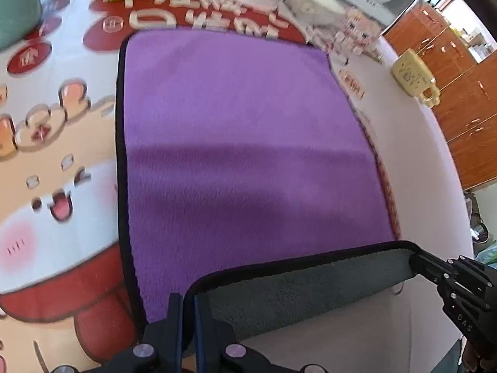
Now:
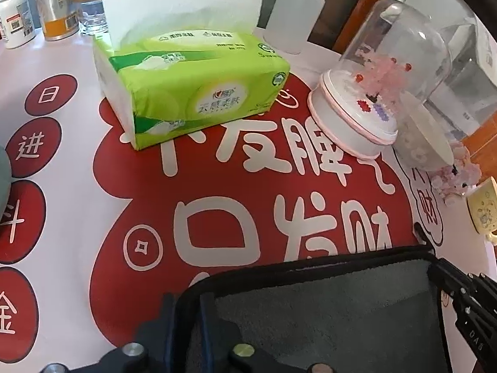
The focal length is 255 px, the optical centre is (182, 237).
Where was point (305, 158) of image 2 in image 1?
[210, 3]
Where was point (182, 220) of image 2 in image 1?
[134, 16]
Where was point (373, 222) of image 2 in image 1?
[263, 30]
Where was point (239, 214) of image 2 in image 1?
[165, 15]
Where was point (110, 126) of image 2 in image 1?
out of view
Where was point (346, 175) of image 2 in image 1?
[242, 12]
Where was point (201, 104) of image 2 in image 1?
out of view
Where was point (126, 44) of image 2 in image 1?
out of view
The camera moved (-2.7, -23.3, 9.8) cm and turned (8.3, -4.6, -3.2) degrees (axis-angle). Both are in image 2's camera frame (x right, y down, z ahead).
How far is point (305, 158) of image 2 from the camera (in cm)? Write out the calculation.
Match in image 1: (210, 3)
Lens distortion: too large to triangulate
Depth ≈ 20.0 cm
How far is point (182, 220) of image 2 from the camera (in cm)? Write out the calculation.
Match in image 1: (134, 16)
Lens distortion: too large to triangulate
Depth ≈ 16.9 cm
